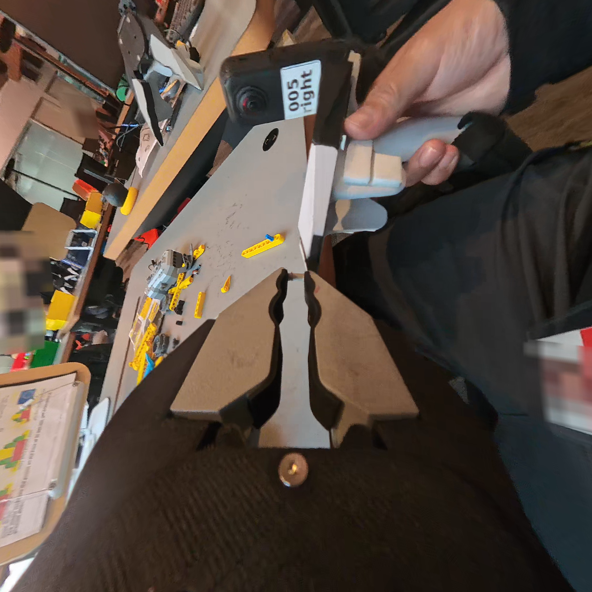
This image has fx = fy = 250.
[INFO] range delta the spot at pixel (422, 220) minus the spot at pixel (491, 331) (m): 0.063
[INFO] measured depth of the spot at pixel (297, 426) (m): 0.199
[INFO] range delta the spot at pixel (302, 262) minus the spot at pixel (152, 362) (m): -0.195
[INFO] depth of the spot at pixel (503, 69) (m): 0.156
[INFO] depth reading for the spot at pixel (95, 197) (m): 2.033
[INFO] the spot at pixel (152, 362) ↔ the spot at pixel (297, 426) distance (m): 0.352
